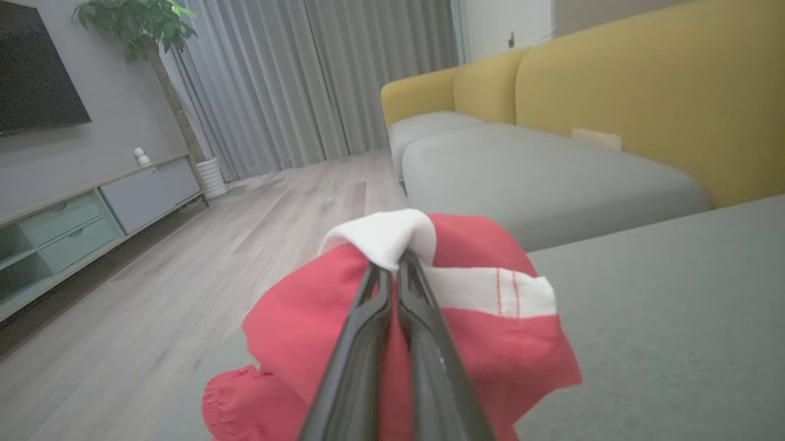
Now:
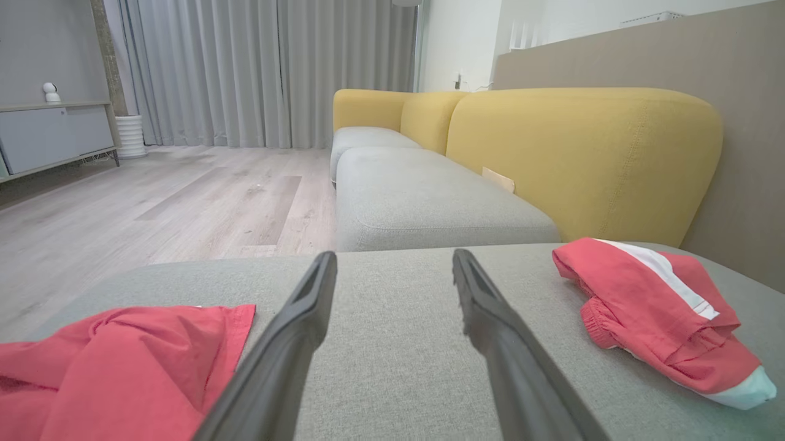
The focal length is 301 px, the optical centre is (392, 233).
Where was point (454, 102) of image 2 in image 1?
[516, 63]
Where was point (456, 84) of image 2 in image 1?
[510, 43]
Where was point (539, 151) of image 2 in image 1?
[651, 93]
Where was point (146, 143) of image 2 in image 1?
[226, 181]
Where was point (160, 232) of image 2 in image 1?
[255, 263]
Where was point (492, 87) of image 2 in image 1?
[556, 33]
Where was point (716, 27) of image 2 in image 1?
out of view
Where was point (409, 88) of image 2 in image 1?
[455, 62]
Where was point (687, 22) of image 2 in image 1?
out of view
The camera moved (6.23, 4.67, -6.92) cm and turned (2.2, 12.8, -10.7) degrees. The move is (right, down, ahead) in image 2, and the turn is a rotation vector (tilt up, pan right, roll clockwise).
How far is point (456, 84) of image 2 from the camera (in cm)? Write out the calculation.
Same point in image 1: (510, 43)
Lens distortion: small
Without the rotation = (510, 43) rotated by (-2.2, -12.8, 10.7) degrees = (465, 88)
Disparity in x = 465 − 456 = 9 px, too small to triangulate
Depth by eye ≈ 229.4 cm
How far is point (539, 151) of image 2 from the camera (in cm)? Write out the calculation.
Same point in image 1: (651, 93)
Lens distortion: too large to triangulate
Depth by eye ≈ 92.9 cm
